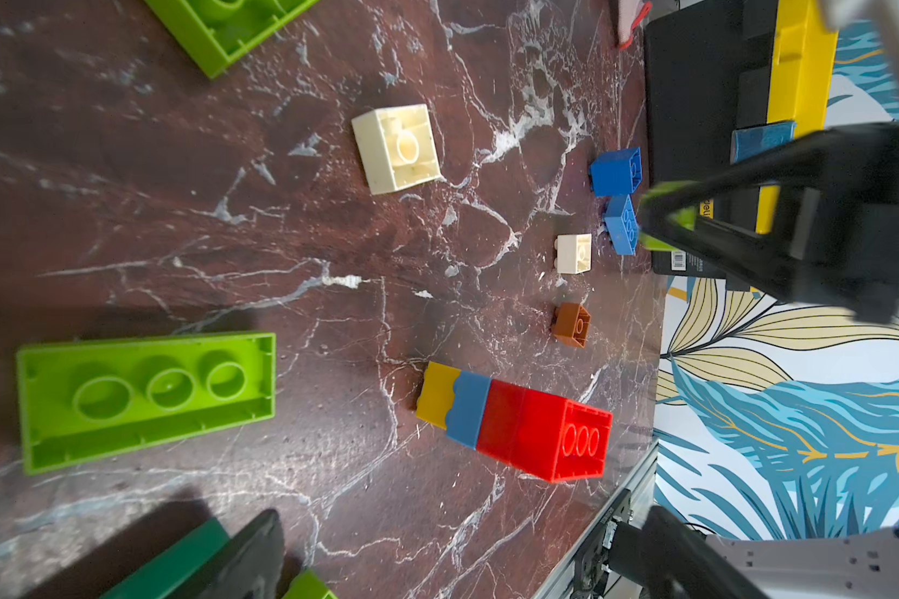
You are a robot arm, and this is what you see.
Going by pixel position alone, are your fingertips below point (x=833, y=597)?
no
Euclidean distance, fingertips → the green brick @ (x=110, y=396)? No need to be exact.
11 centimeters
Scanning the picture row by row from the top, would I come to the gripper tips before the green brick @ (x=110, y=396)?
no
